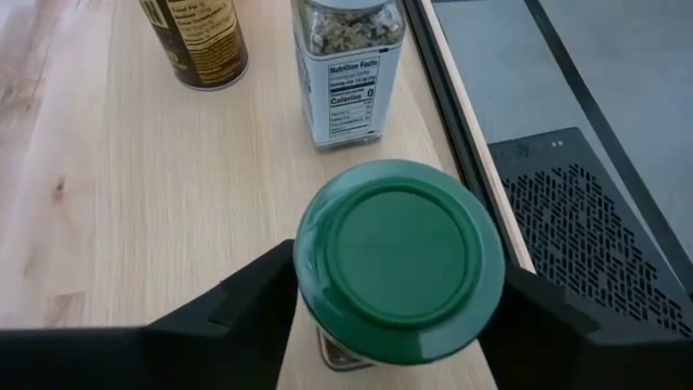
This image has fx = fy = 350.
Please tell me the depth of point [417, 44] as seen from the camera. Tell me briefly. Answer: Relative to the camera, point [417, 44] sits at a depth of 45.7 centimetres.
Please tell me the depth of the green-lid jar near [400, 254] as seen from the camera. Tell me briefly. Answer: Relative to the camera, the green-lid jar near [400, 254] sits at a depth of 7.2 centimetres.
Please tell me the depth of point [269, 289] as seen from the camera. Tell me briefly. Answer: Relative to the camera, point [269, 289] sits at a depth of 7.5 centimetres.
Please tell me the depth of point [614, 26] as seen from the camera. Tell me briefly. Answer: Relative to the camera, point [614, 26] sits at a depth of 159.4 centimetres.
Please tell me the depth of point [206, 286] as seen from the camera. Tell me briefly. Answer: Relative to the camera, point [206, 286] sits at a depth of 17.2 centimetres.
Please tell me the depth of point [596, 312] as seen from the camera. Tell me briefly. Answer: Relative to the camera, point [596, 312] sits at a depth of 6.5 centimetres.
